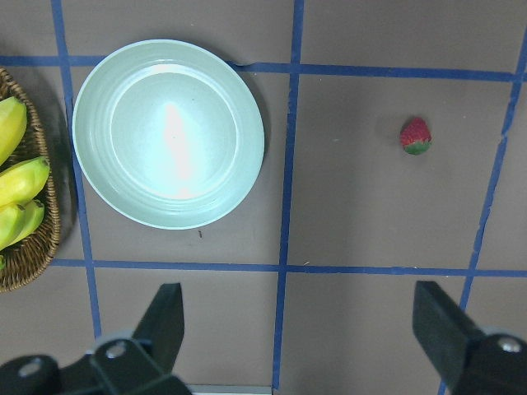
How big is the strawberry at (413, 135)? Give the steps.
Physical span ≈ 3.4 cm
Opposite edges: (408, 124), (422, 152)
Span in the image = √((422 - 408)² + (152 - 124)²) = 31 px
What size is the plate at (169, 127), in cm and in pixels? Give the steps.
Physical span ≈ 19.4 cm
Opposite edges: (73, 134), (263, 134)
Span in the image = 263 - 73 = 190 px
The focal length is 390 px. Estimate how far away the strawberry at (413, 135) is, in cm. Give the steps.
Depth = focal length · physical span / span in the image = 390 · 3.4 / 31 = 42.8 cm
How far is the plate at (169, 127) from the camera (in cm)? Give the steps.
Depth = focal length · physical span / span in the image = 390 · 19.4 / 190 = 39.8 cm
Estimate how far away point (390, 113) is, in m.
0.417
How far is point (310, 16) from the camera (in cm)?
38.3
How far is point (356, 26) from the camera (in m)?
0.387
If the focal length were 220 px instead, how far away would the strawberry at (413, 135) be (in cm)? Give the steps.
Depth = focal length · physical span / span in the image = 220 · 3.4 / 31 = 24.1 cm
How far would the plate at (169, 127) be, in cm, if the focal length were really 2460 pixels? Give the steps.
Depth = focal length · physical span / span in the image = 2460 · 19.4 / 190 = 251.2 cm
